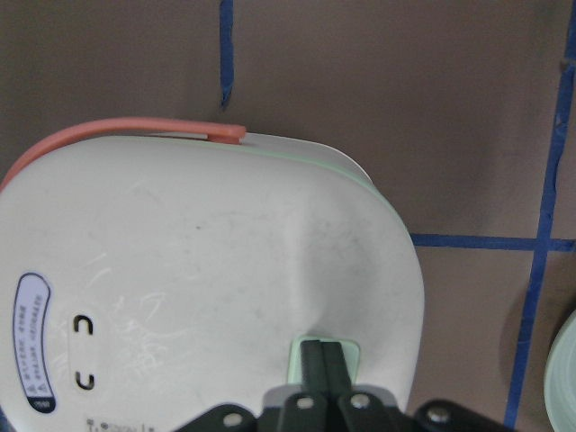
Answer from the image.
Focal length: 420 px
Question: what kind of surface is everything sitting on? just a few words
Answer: brownish surface with blue tape lines

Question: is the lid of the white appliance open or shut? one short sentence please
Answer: the lid looks shut.

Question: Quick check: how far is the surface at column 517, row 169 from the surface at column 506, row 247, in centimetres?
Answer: 6.0

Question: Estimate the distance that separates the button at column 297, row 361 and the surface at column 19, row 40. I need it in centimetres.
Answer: 33.0

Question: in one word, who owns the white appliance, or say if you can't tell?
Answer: unknown

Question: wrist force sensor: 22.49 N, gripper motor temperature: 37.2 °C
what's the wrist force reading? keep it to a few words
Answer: 22.49 N

